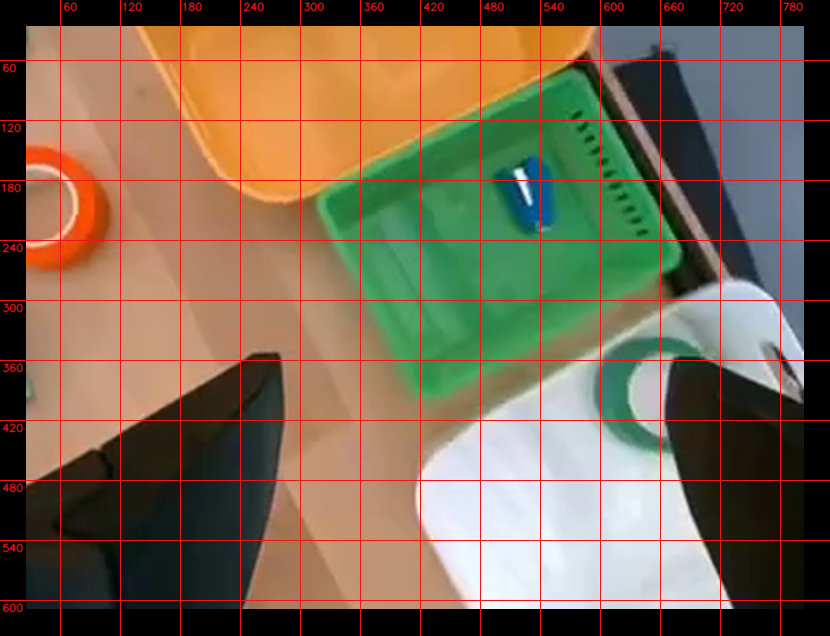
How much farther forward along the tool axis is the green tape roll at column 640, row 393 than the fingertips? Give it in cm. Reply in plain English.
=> Looks like 25.7 cm.
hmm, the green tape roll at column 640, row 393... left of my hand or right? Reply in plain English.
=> Right.
